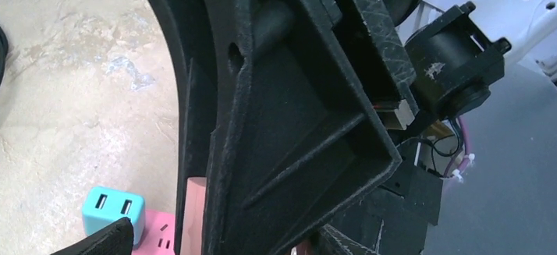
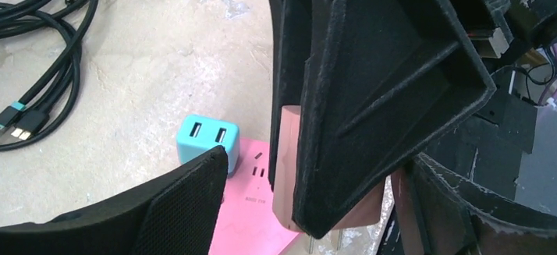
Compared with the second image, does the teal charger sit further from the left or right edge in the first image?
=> right
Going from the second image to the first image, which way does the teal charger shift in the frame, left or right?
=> left
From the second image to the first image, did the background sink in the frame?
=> yes
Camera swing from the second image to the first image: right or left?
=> right
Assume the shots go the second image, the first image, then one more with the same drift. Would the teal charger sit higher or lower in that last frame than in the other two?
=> lower
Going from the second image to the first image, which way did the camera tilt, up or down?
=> up
